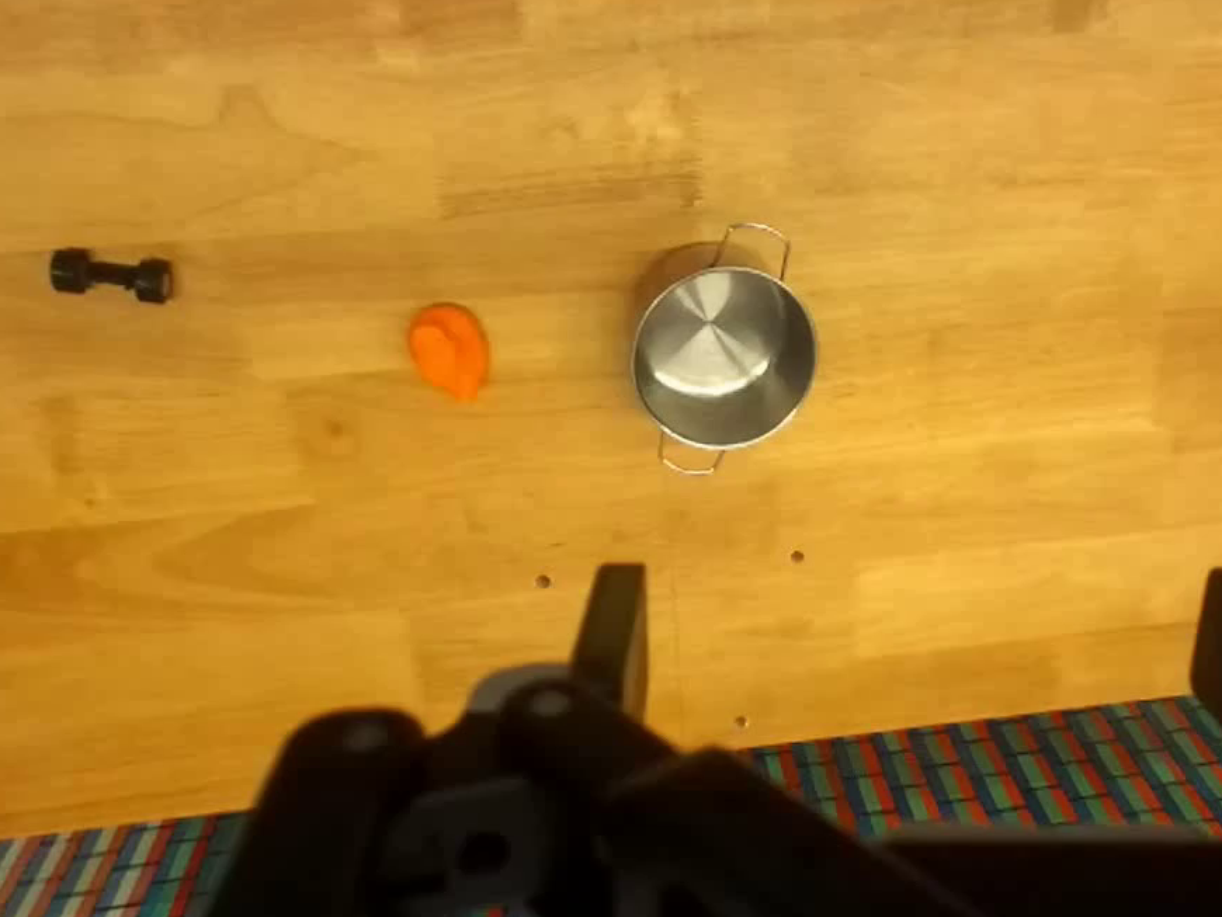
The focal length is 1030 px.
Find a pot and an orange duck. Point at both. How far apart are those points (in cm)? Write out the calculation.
Pot: at (725, 360), depth: about 58.1 cm
Orange duck: at (450, 351), depth: about 52.2 cm
Gap in the image plane: about 13.9 cm
Depth gap = 58.1 - 52.2 = 5.9 cm
Straight-line distance = sqrt(gap in the image plane^2 + depth gap^2) = sqrt(13.9^2 + 5.9^2) = 15.1 cm
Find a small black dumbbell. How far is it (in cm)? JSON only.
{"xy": [110, 274], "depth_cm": 51.0}
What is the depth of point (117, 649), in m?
0.619
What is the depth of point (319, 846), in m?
0.091
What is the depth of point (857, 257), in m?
0.570
